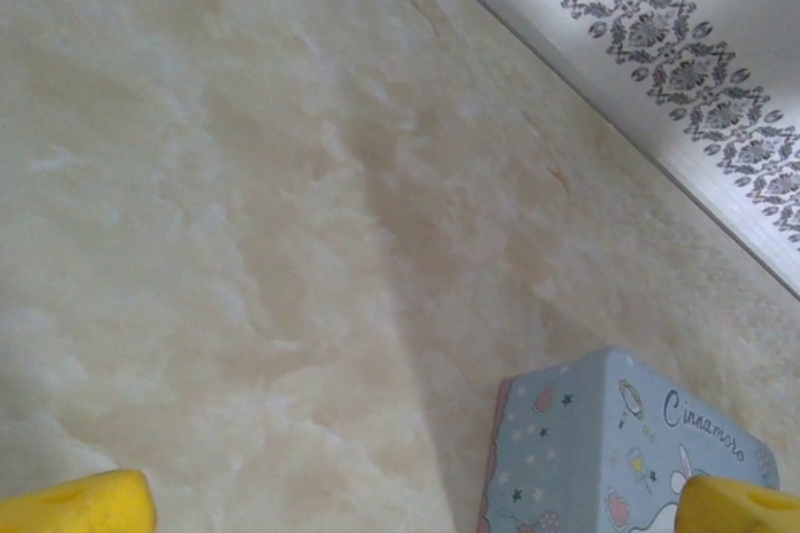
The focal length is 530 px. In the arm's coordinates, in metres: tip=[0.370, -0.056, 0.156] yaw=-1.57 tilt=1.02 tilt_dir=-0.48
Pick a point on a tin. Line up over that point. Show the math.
Tin: pixel (595, 492)
Where the gripper would land: (186, 513)
Gap right in the image ≈ 0.148 m
Gap up in the image ≈ 0.012 m
Image right, in the arm's axes = (cos(yaw), sin(yaw)) = (cos(-1.57), sin(-1.57)) = (0.001, -1.000)
Image up, in the arm's axes = (-sin(yaw), cos(yaw)) = (1.000, 0.001)
Move = gap right × image right + gap up × image up = 0.148 × (0.001, -1.000) + 0.012 × (1.000, 0.001) = (0.012, -0.148) m
Target = tip + move = (0.370, -0.056) + (0.012, -0.148) = (0.382, -0.204) m
Distance to move = √(0.012² + (-0.148)²) = 0.148 m
Lined up before moving (within 0.02 m)? 0.148 ≥ 0.02, so no
